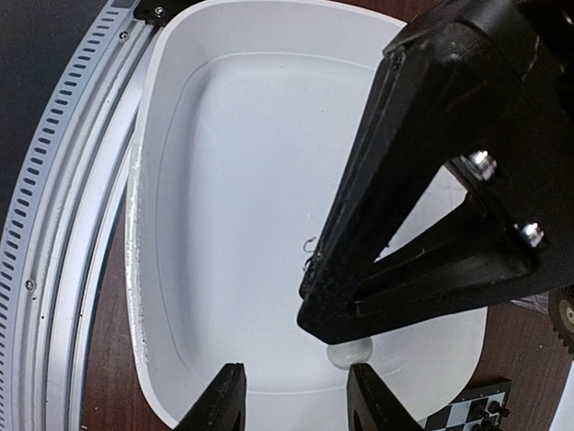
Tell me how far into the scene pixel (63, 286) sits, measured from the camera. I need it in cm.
23.8 cm.
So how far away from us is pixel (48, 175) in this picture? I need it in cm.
24.4 cm.
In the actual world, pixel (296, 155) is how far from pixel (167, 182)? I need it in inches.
4.7 in.
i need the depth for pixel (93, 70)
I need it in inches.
10.3 in.
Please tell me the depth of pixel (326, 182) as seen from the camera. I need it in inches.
11.4 in.
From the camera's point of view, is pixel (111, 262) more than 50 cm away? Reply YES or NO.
NO.
